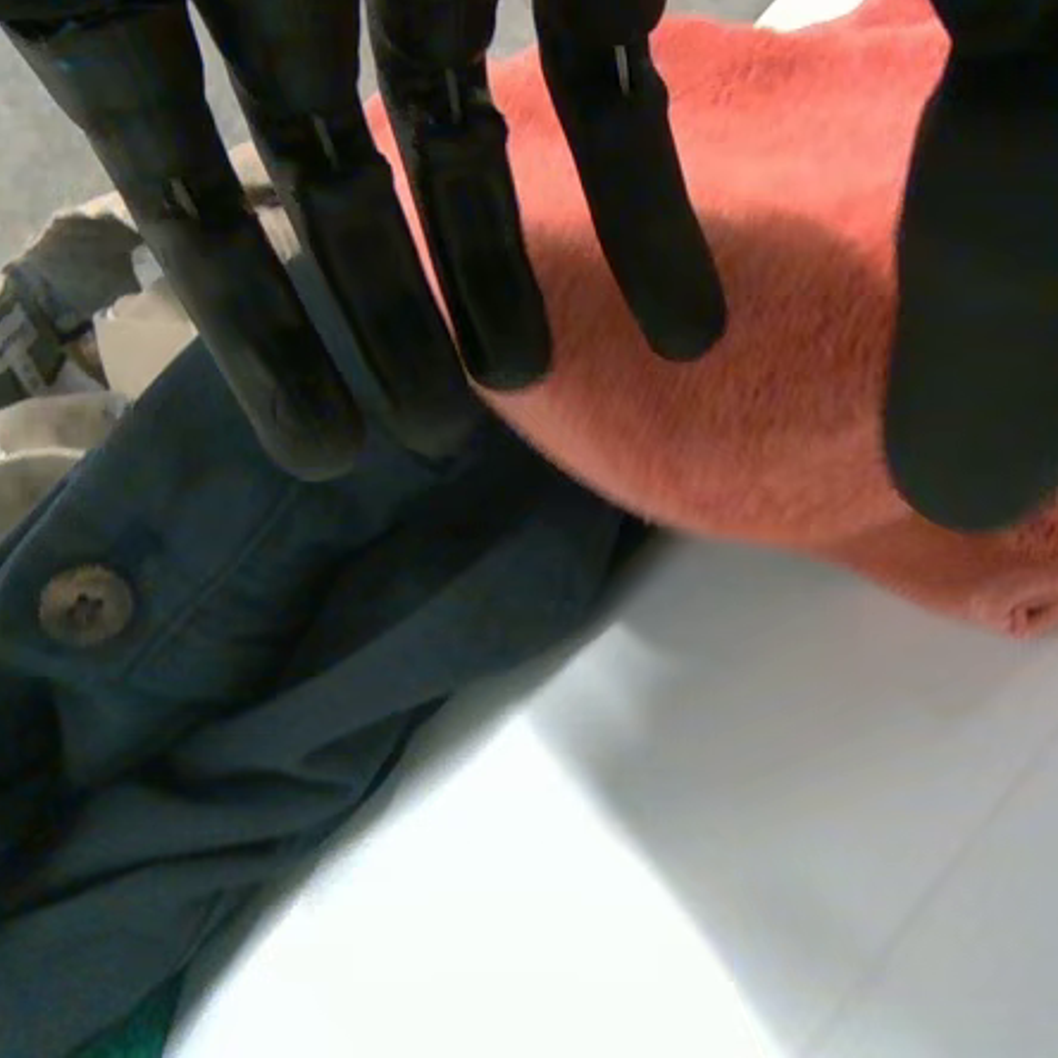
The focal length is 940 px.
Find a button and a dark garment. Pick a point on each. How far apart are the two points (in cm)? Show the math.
Button: pixel (86, 611), depth ≈ 18.8 cm
Dark garment: pixel (182, 675), depth ≈ 20.0 cm
Offset in the image plane ≈ 2.1 cm
Depth offset = 20.0 - 18.8 = 1.2 cm
Total distance = sqrt(offset in the image plane^2 + depth offset^2) = sqrt(2.1^2 + 1.2^2) = 2.4 cm
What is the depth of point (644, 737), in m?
0.19
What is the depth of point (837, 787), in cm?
14.5
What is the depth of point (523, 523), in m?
0.21
